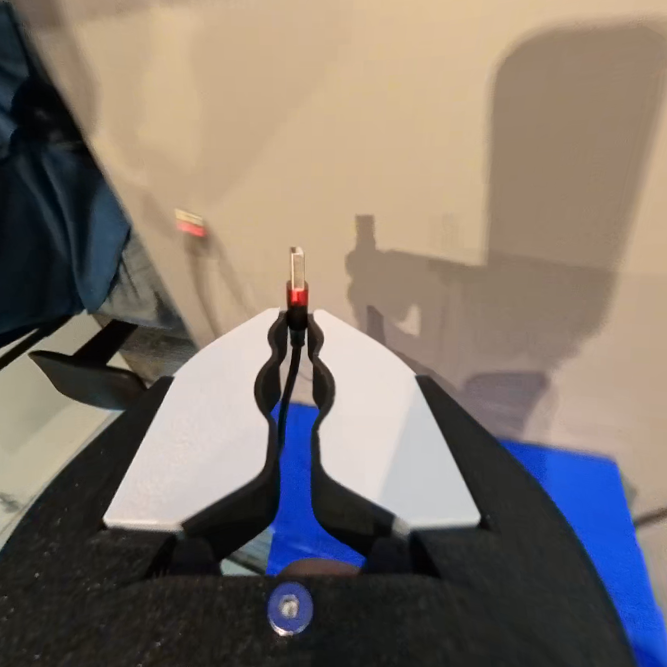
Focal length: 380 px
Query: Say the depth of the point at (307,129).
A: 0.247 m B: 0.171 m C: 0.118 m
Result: B: 0.171 m
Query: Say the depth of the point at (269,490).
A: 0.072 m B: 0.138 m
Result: A: 0.072 m
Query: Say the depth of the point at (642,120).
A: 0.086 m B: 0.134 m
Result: B: 0.134 m
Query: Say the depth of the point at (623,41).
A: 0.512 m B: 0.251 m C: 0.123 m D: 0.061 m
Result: C: 0.123 m
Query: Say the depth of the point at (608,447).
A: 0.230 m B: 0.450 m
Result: A: 0.230 m
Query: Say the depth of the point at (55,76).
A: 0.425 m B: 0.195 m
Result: B: 0.195 m
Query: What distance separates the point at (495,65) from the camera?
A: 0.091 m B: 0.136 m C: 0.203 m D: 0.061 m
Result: B: 0.136 m
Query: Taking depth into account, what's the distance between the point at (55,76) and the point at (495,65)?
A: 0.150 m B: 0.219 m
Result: B: 0.219 m
